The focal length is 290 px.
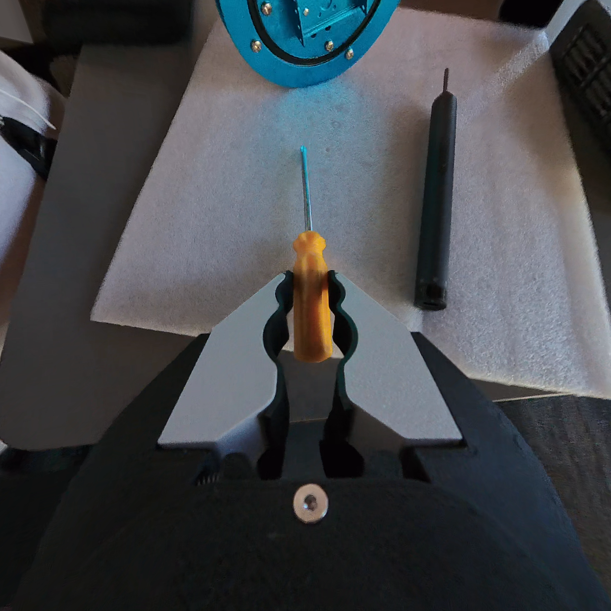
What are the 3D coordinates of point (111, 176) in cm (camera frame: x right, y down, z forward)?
(-12.1, -8.2, 18.8)

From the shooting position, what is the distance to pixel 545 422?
812 mm

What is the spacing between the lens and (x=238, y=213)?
17.8 centimetres

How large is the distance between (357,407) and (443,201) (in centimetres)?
14.5

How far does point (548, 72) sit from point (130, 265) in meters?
0.34

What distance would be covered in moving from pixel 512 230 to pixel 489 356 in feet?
0.28

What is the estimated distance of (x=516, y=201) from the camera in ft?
0.61

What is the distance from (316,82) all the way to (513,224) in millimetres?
171

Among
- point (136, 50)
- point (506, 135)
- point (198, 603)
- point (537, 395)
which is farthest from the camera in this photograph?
point (136, 50)

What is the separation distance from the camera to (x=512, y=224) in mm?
180

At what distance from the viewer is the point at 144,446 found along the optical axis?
6.5 centimetres

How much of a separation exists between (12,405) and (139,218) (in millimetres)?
111

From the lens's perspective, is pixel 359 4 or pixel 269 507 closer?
pixel 269 507

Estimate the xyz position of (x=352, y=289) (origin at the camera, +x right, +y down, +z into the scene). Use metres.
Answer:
(0.019, -0.006, 0.117)

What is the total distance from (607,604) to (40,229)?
0.25 meters

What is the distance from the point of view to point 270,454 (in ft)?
0.49

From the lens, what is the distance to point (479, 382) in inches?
5.92

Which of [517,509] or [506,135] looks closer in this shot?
[517,509]

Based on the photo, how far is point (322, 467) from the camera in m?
0.15

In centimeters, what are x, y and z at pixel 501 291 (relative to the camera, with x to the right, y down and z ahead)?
(11.4, -0.8, 16.5)

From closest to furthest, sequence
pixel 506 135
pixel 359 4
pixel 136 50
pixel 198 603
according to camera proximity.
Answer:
1. pixel 198 603
2. pixel 359 4
3. pixel 506 135
4. pixel 136 50

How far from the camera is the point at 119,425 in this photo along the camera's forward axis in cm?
6.9

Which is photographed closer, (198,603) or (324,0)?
(198,603)
